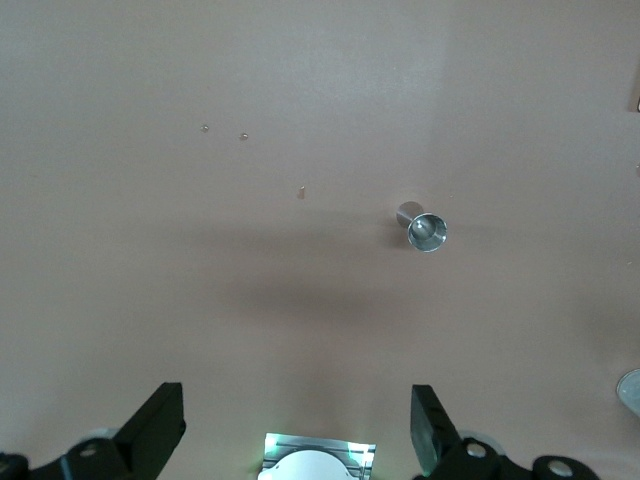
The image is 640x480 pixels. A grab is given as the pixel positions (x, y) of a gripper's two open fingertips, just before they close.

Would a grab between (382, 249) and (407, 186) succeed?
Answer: No

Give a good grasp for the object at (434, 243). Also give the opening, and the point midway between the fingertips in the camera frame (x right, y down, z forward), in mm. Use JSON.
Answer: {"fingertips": [[403, 246], [441, 208]], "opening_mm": 69, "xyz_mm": [130, -21, 510]}

